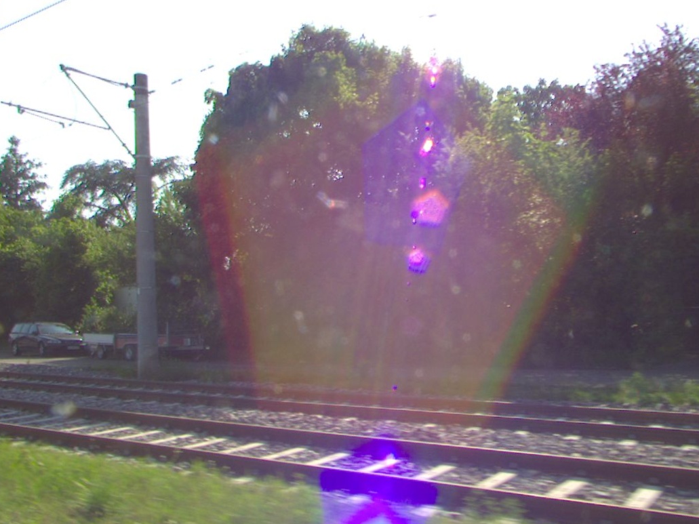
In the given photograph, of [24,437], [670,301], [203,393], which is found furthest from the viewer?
[670,301]

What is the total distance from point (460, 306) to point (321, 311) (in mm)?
4898

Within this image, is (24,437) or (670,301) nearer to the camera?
(24,437)

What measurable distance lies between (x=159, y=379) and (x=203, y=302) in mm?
10544

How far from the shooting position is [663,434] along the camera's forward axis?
23.2ft

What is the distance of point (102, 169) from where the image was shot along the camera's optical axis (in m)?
58.8

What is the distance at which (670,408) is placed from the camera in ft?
29.7

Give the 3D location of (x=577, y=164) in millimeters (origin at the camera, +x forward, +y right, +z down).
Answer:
(17167, 5970, -2437)

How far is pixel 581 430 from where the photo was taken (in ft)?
25.0

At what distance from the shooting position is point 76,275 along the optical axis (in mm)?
34207

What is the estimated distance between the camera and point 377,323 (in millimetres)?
20412

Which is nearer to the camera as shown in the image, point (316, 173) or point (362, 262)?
point (362, 262)

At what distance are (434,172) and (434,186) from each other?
1.20 meters

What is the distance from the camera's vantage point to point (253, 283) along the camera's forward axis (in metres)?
23.0

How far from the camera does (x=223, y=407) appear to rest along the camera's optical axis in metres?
11.1

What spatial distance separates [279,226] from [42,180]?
2549 inches

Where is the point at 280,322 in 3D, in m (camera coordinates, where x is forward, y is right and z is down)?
(26.27, -2.68, 2.28)

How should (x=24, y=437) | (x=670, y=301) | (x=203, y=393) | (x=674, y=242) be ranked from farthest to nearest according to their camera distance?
(x=670, y=301) > (x=674, y=242) > (x=203, y=393) > (x=24, y=437)

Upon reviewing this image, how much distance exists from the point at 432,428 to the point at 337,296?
42.7ft

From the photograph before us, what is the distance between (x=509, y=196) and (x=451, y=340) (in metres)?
4.36

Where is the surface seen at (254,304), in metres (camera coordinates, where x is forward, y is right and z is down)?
(23.39, -3.27, 1.41)

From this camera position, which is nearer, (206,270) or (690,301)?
(690,301)

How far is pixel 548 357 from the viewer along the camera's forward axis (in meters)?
17.1
